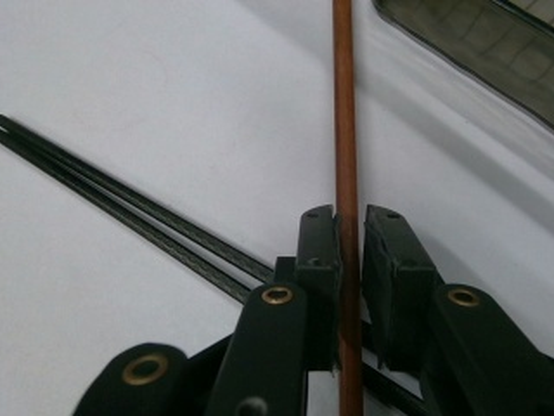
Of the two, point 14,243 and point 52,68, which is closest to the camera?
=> Point 14,243, by the look of it.
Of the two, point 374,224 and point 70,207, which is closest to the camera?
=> Point 374,224, by the look of it.
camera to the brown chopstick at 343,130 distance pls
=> Somewhere near 125 millimeters.
